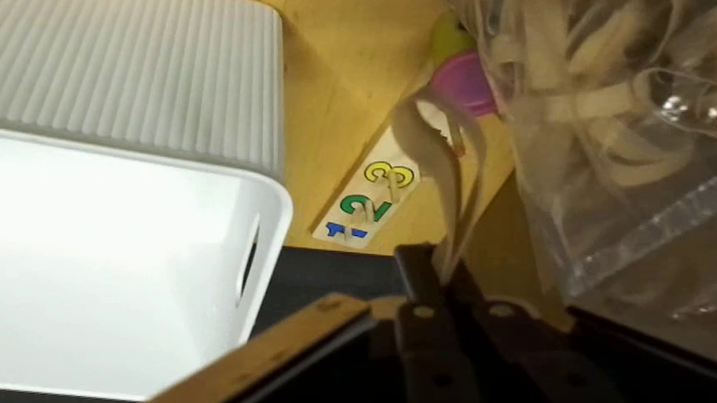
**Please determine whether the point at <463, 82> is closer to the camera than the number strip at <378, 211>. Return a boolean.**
True

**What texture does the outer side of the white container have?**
Ribbed, with parallel ridges

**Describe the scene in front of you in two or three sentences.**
A white container with a ribbed side is on the left, and a clear plastic bag full of beige bands is on the right. Between them, a light-coloured strip with colourful numbers lies on a yellowish wooden surface. Your dark gripper is at the bottom, with a beige band looping up from it.

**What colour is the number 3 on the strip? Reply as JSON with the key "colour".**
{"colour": "yellow"}

